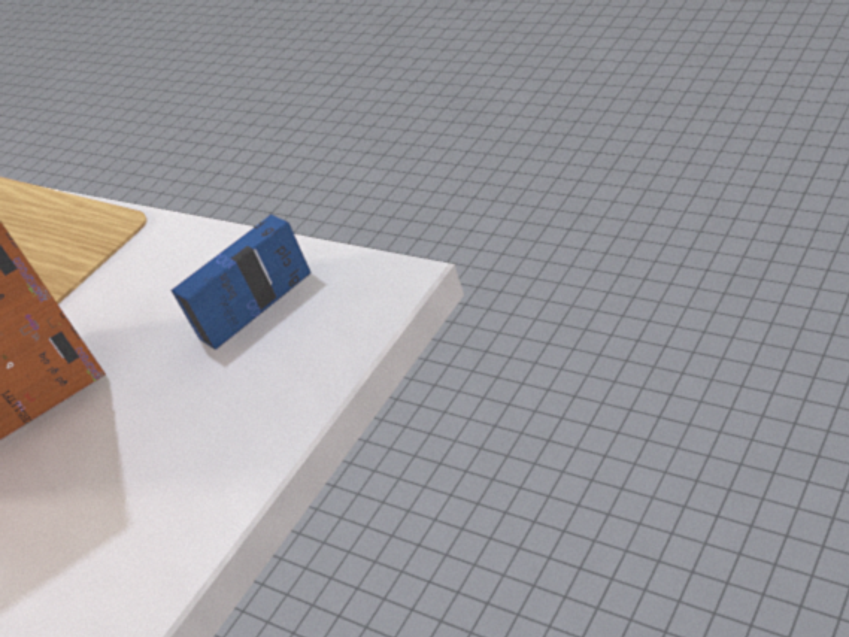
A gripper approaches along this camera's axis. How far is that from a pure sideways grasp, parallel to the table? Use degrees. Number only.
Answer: 40
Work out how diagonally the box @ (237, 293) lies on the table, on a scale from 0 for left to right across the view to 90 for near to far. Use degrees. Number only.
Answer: 45
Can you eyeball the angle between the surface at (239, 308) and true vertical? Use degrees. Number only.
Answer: 0
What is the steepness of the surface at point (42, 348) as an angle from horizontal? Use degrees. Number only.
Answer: 90
